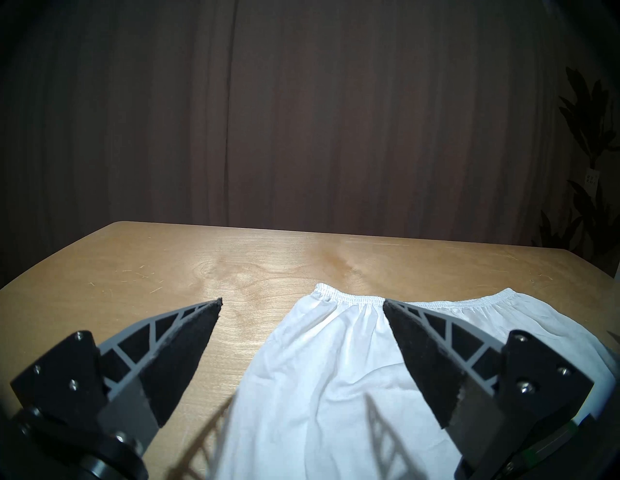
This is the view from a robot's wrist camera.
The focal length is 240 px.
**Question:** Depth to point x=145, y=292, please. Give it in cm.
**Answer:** around 24.7 centimetres

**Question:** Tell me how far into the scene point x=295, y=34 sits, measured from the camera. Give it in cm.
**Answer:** around 79.9 centimetres

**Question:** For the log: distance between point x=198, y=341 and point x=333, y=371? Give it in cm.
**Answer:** around 11.8 centimetres

